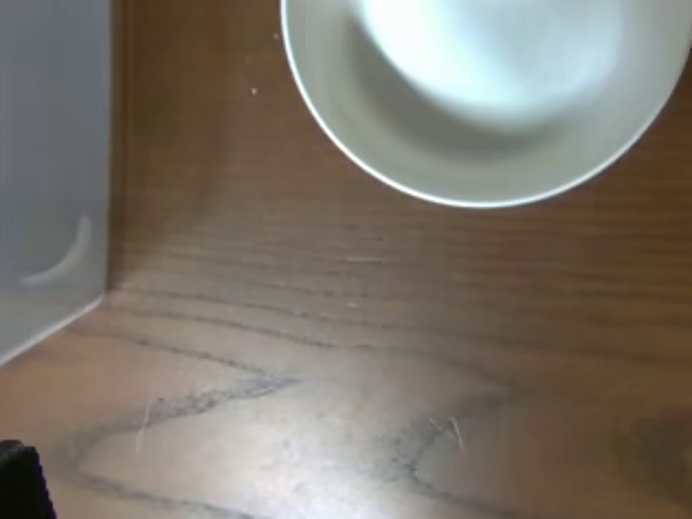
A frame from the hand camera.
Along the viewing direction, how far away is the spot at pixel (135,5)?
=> 0.265 m
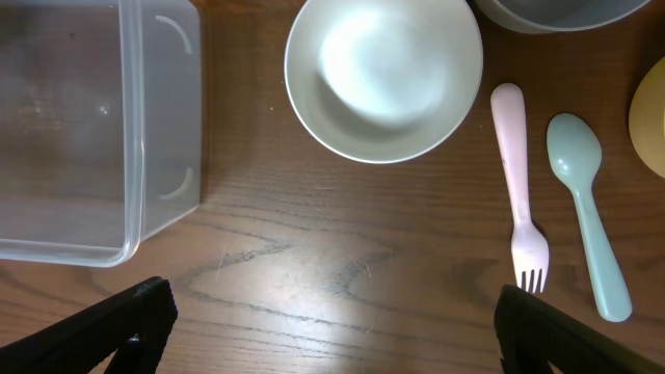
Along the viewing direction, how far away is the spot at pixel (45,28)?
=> 0.272 m
